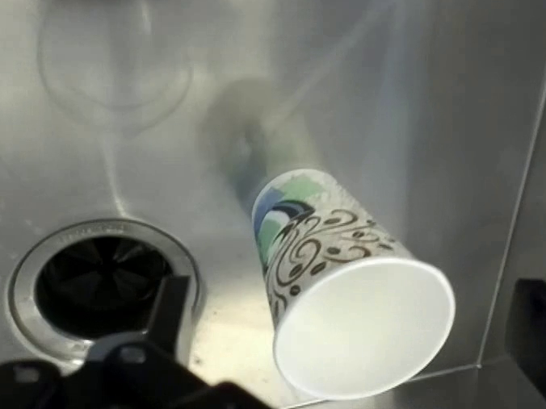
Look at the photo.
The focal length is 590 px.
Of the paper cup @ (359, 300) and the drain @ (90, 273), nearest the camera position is the paper cup.
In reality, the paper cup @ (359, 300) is 8.0 cm wide.
